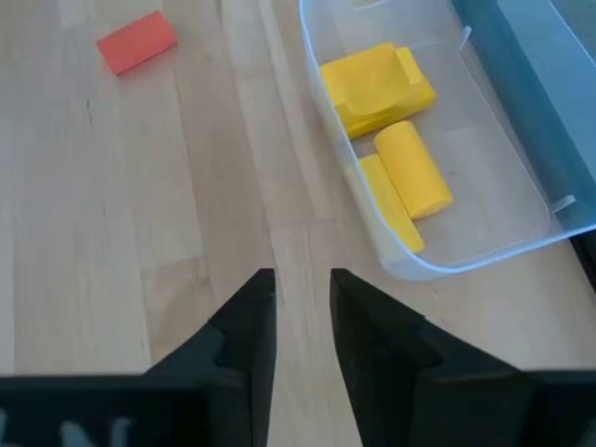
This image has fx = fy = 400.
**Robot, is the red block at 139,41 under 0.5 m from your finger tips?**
yep

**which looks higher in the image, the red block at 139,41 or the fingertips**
the red block at 139,41

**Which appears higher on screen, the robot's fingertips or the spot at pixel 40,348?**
the robot's fingertips

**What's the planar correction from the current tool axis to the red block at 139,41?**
0.122 m left, then 0.081 m up

